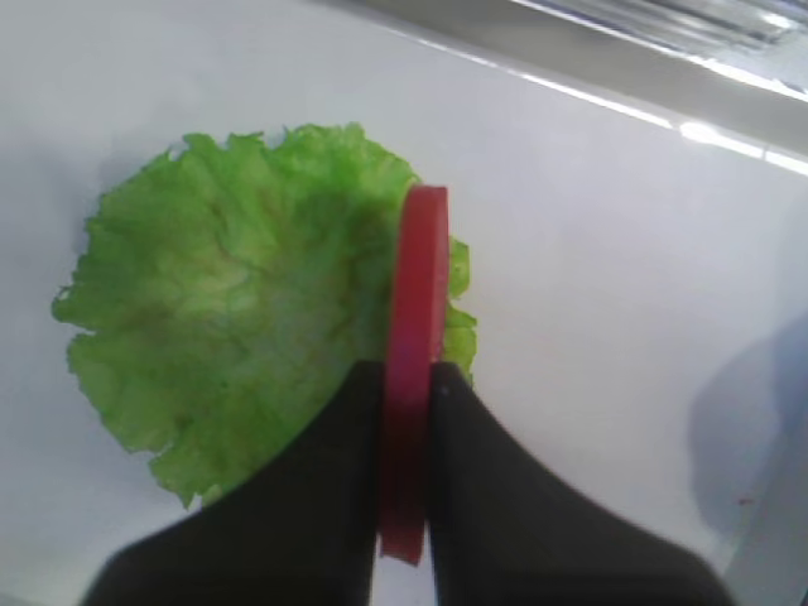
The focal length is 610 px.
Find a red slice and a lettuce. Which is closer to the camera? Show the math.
Red slice: pixel (422, 268), depth ~ 10.9 cm
Lettuce: pixel (229, 296), depth ~ 18.9 cm
Comparison: 10.9 < 18.9
Closer to the camera: red slice
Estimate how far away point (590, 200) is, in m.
0.194
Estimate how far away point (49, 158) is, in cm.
19.3
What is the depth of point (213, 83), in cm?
18.9
